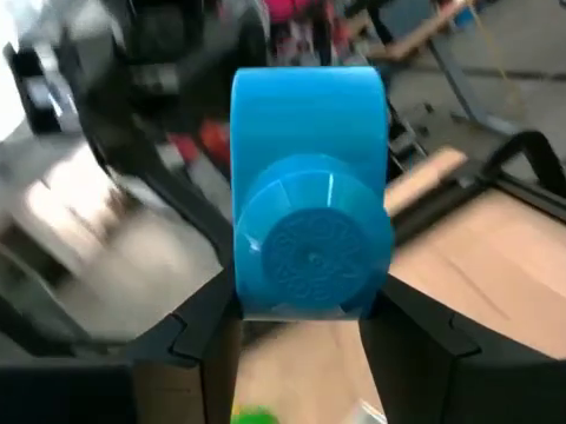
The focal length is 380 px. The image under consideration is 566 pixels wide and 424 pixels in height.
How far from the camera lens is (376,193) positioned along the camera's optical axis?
82 mm

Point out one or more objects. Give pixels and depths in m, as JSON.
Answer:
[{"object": "blue brick", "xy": [308, 193], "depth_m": 0.070}]

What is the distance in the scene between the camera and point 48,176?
3722mm

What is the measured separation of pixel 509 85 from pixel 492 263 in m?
2.620

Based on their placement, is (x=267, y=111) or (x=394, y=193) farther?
(x=394, y=193)

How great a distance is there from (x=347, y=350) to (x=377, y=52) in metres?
1.942

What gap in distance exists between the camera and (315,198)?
6.9 centimetres

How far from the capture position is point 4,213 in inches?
140.63

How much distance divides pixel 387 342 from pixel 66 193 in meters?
4.334

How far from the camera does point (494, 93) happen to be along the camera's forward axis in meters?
2.638

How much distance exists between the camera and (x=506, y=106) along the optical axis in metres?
2.416

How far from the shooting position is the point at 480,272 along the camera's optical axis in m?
0.461

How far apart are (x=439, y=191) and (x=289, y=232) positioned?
590mm

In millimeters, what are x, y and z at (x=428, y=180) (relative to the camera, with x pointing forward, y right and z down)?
(666, 248, -53)

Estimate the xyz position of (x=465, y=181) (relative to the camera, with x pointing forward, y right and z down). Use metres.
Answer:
(0.579, 0.269, -0.044)

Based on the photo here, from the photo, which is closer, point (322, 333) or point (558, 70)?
point (322, 333)

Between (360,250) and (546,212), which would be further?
(546,212)

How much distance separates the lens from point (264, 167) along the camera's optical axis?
3.16 inches
